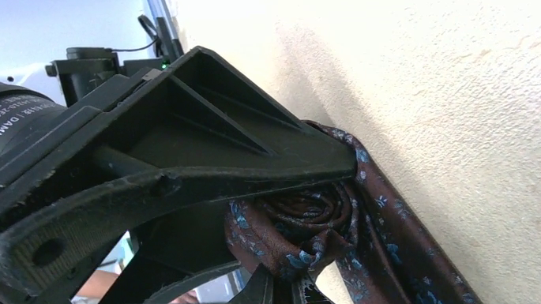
the dark brown-black patterned fabric necktie horizontal side vs hand: right
the dark brown-black patterned fabric necktie forward distance from tips along the approach axis (meters): 0.011
